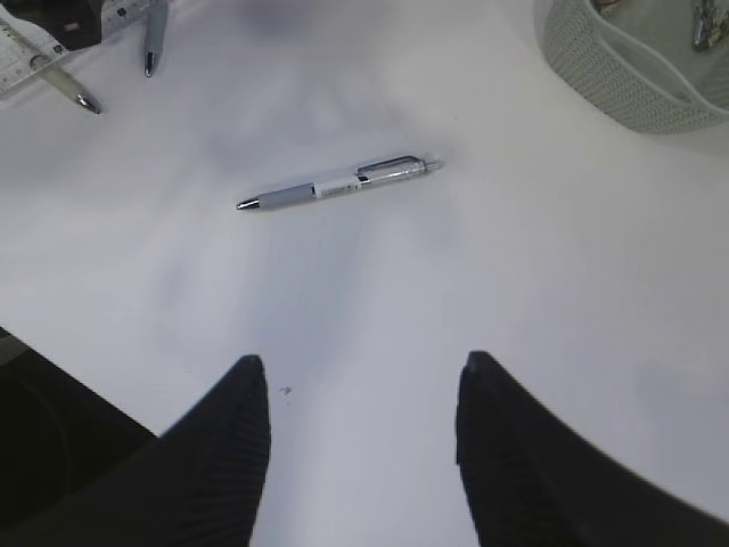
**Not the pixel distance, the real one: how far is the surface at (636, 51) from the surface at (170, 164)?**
Estimated: 0.311 metres.

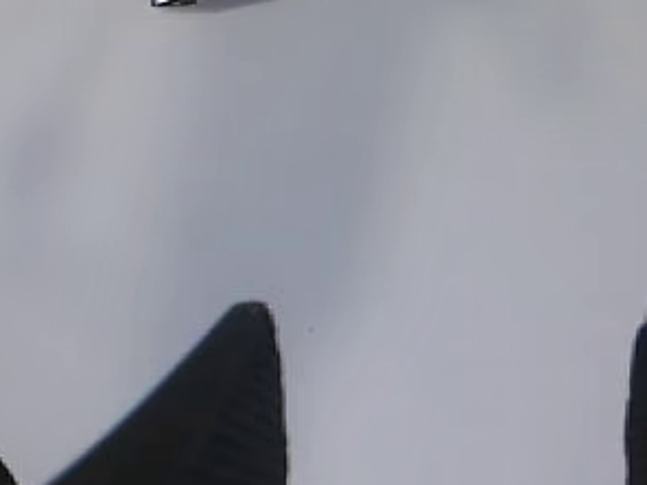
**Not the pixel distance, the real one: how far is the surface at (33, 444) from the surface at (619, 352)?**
Estimated: 0.208 metres.

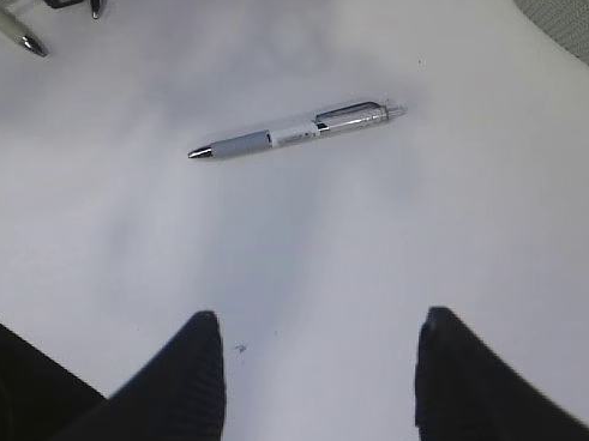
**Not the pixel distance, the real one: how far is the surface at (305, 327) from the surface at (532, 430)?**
Estimated: 0.322 metres.

